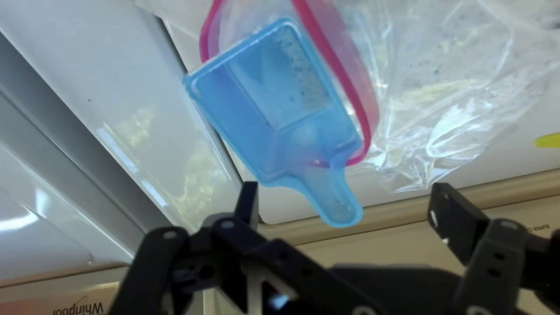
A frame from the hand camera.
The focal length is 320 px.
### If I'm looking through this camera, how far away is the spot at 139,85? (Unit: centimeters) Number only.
21.4

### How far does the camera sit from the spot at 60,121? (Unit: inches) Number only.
11.3

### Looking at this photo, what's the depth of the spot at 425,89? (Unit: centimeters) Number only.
23.5

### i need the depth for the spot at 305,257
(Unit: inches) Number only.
3.6

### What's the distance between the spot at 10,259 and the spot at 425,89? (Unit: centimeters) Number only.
45.3

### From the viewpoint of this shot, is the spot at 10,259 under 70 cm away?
yes

